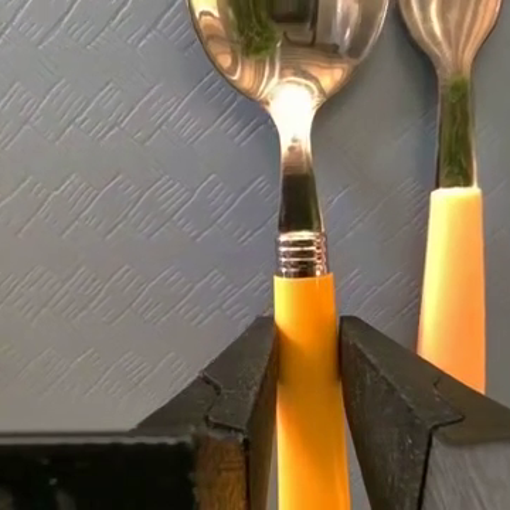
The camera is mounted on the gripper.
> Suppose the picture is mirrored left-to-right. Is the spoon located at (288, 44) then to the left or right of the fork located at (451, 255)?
right
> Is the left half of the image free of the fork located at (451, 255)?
yes
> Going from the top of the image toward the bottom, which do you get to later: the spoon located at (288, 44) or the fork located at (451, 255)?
the fork
